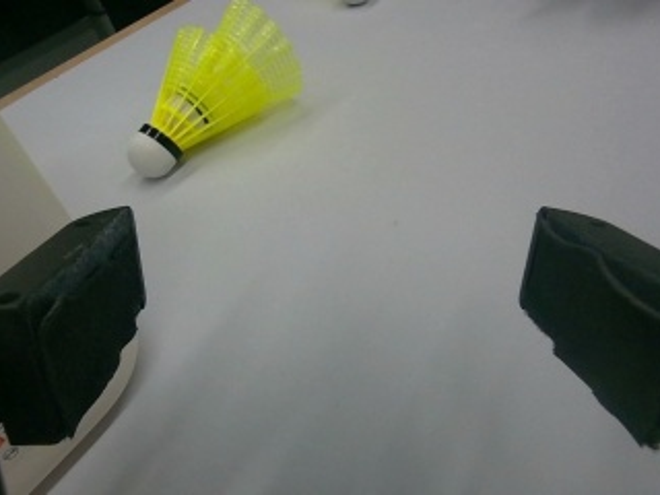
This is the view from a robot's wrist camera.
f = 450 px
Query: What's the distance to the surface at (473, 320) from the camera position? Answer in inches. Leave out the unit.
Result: 6.1
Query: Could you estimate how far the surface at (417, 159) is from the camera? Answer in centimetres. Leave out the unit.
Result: 22.5
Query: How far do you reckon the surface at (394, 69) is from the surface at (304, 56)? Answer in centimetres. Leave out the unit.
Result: 7.9
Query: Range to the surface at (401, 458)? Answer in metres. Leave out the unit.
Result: 0.127
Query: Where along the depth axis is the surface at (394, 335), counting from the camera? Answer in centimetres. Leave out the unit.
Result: 15.6
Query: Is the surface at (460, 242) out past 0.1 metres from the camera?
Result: yes
